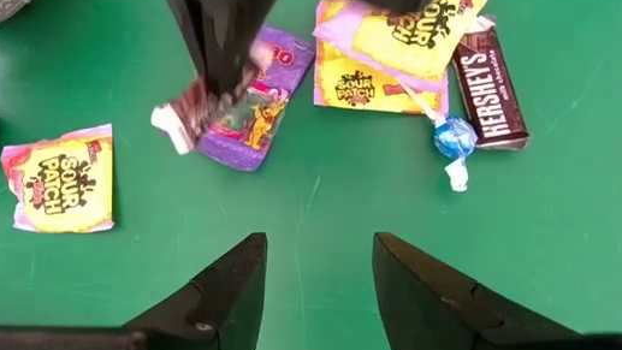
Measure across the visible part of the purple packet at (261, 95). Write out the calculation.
Real size ≈ 9.6 cm
Opposite edges: (224, 164), (293, 37)
Apparent size = √((293 − 224)² + (164 − 37)²) = 145 px
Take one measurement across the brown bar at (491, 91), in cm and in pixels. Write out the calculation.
Real size ≈ 2.8 cm
Opposite edges: (463, 100), (512, 85)
Apparent size = √((512 − 463)² + (100 − 85)²) = 51 px
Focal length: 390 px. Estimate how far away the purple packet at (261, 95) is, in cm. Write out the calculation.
Depth = focal length × real size / apparent size = 390 × 9.6 / 145 = 25.8 cm
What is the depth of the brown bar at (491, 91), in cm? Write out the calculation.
Depth = focal length × real size / apparent size = 390 × 2.8 / 51 = 21.4 cm
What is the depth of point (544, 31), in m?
0.231
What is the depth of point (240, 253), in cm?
8.9
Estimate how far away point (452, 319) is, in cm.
6.4
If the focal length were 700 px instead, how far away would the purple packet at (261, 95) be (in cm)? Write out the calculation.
Depth = focal length × real size / apparent size = 700 × 9.6 / 145 = 46.3 cm
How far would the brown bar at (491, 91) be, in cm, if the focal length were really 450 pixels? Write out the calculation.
Depth = focal length × real size / apparent size = 450 × 2.8 / 51 = 24.7 cm
